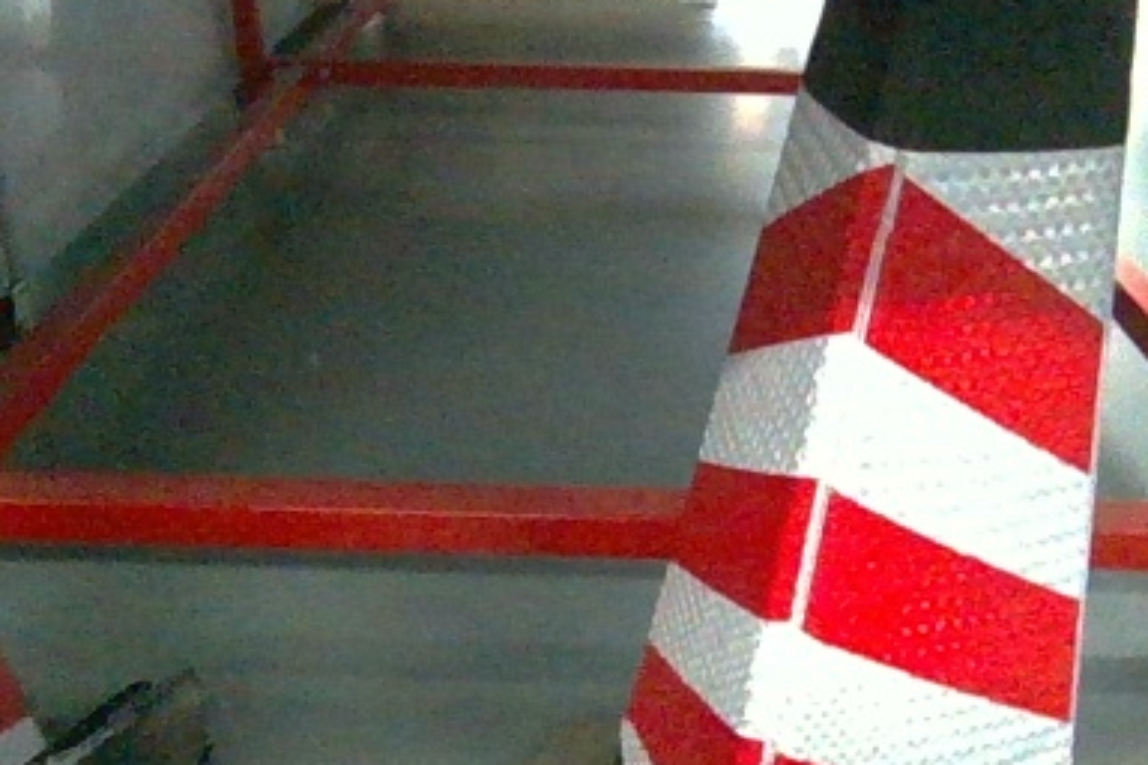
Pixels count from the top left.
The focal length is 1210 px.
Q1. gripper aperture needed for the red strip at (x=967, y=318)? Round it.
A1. 5 centimetres

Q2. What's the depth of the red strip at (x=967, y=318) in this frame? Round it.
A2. 46 centimetres

